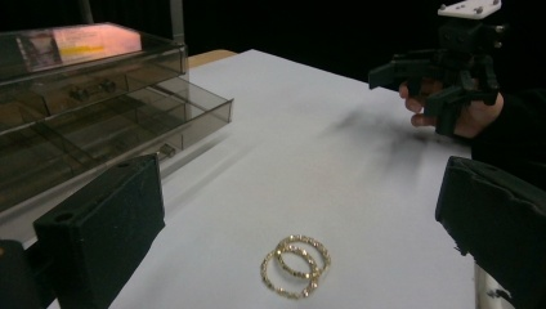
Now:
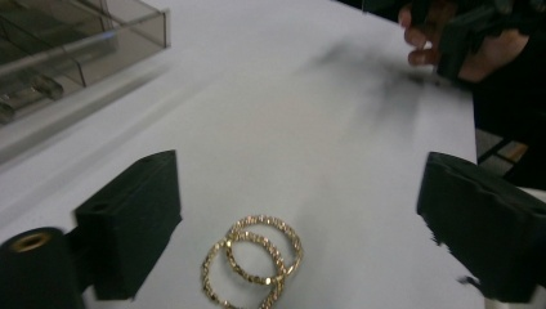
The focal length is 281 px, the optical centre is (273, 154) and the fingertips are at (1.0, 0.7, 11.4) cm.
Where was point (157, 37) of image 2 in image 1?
[224, 116]
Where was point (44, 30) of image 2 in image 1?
[154, 115]
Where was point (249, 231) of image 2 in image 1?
[291, 245]
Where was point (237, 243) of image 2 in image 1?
[284, 252]
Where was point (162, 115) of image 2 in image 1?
[226, 168]
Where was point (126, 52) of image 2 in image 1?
[207, 127]
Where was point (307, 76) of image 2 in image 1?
[329, 138]
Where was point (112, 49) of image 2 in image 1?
[199, 126]
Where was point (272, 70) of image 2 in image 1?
[301, 134]
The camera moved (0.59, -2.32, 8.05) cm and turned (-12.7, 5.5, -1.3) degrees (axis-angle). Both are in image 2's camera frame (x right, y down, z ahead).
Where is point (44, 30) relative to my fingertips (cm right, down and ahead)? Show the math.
Match in image 1: (154, 115)
Lens distortion: small
Without the rotation = (154, 115) rotated by (12.7, -5.5, 1.3) degrees = (114, 41)
Shift in x = 114 - 44 = 70 px
Pixels from centre = 114 - 273 = -159 px
Depth = (focal length * move right - pixels from centre * move ahead) / shift = (281 * 0.59 - (-159) * 8.05) / 70 = (165.79 - (-1279.95)) / 70 = 1445.74 / 70 = 20.7 cm
Right of the camera ~ -17.1 cm
Down from the camera ~ -9.3 cm
From the fingertips = (right, down, depth) - fingertips = (-17.1, -9.3, 20.7) - (1.0, 0.7, 11.4) = (-18.1, -10.0, 9.3) cm
Would the fingertips close on that exact spot? no
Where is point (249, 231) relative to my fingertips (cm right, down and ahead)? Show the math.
Match in image 1: (291, 245)
Lens distortion: small
Without the rotation = (291, 245) rotated by (12.7, -5.5, 1.3) degrees = (262, 180)
Shift in y = 180 - 231 = -51 px
Pixels from centre = 180 - 154 = 26 px
Depth = (focal length * move down - pixels from centre * move ahead) / shift = (281 * (-2.32) - 26 * 8.05) / (-51) = (-651.92 - 209.3) / (-51) = -861.22 / (-51) = 16.9 cm
Right of the camera = (x - centre x) * depth / focal length = (249 - 273) * 16.9 / 281 = -1.4 cm
Down from the camera = (y - centre y) * depth / focal length = (231 - 154) * 16.9 / 281 = 4.6 cm
From the fingertips = (right, down, depth) - fingertips = (-1.4, 4.6, 16.9) - (1.0, 0.7, 11.4) = (-2.4, 3.9, 5.5) cm
Would the fingertips close on that exact spot? no
